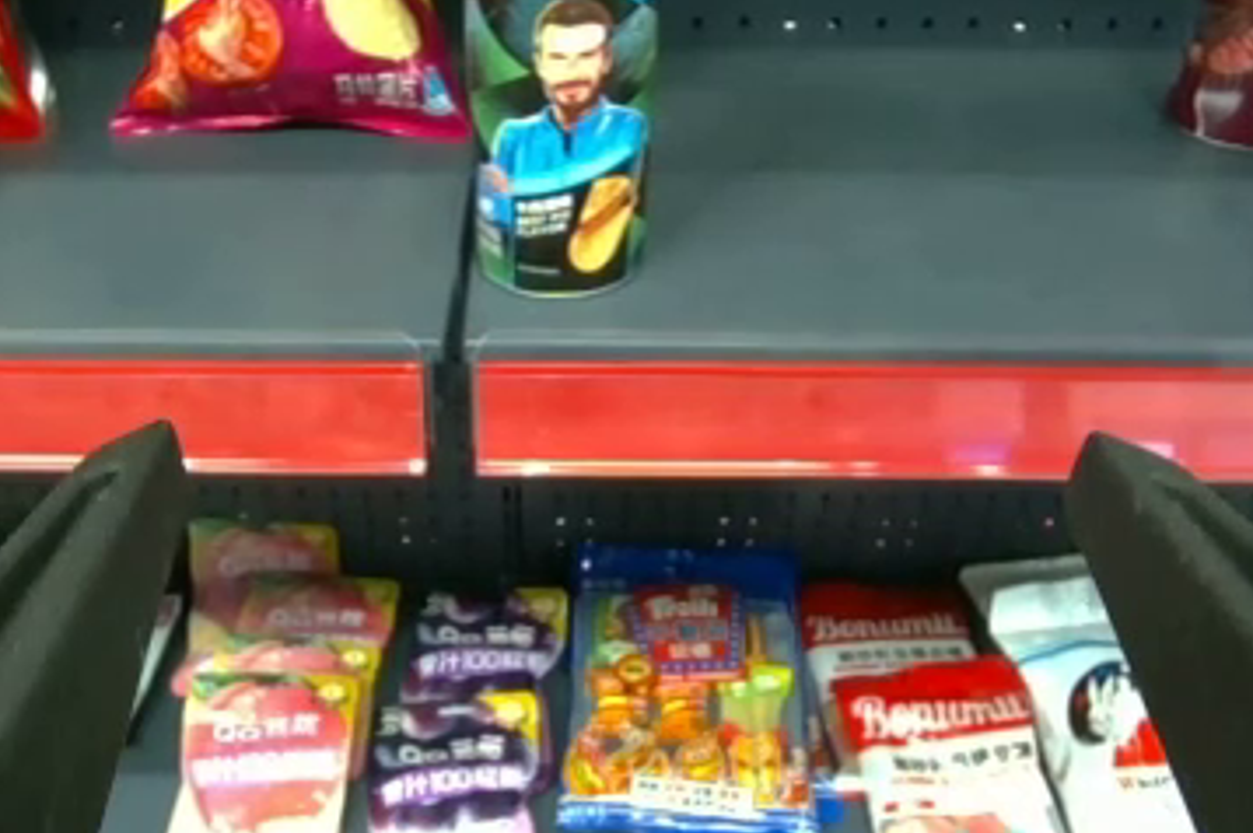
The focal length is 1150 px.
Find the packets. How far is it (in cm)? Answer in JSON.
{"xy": [656, 694], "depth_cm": 75.8}
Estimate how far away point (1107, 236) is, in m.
0.467
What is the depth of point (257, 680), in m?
0.760
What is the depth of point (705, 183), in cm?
50.4
